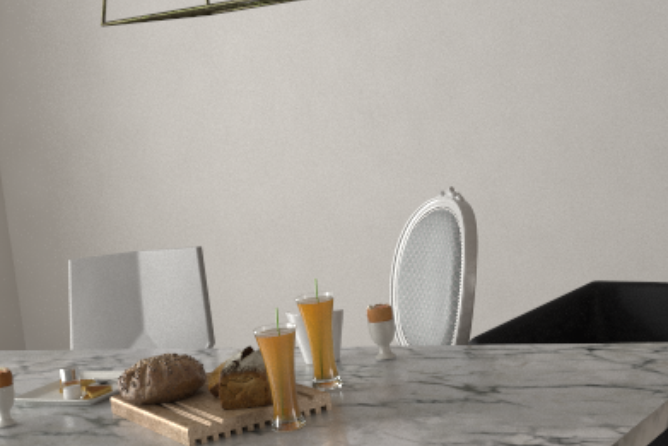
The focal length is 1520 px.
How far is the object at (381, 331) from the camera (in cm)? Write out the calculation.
Edge pixels: (379, 303), (385, 359)
Physical size ≈ 10.5 cm
Size in pixels = √((385 − 379)² + (359 − 303)²) = 56 px
Distance from the camera = focal length × physical size / size in pixels = 1520 × 10.5 / 56 = 285.0 cm
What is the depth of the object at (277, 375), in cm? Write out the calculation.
Edge pixels: (273, 326), (293, 429)
Physical size ≈ 16.9 cm
Size in pixels = √((293 − 273)² + (429 − 326)²) = 105 px
Distance from the camera = focal length × physical size / size in pixels = 1520 × 16.9 / 105 = 244.6 cm
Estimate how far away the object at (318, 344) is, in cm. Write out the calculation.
Edge pixels: (314, 284), (333, 389)
Physical size ≈ 18.8 cm
Size in pixels = √((333 − 314)² + (389 − 284)²) = 107 px
Distance from the camera = focal length × physical size / size in pixels = 1520 × 18.8 / 107 = 267.1 cm
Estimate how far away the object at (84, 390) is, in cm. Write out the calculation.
Edge pixels: (60, 390), (112, 390)
Physical size ≈ 10.0 cm
Size in pixels = 112 − 60 = 52 px
Distance from the camera = focal length × physical size / size in pixels = 1520 × 10.0 / 52 = 292.3 cm
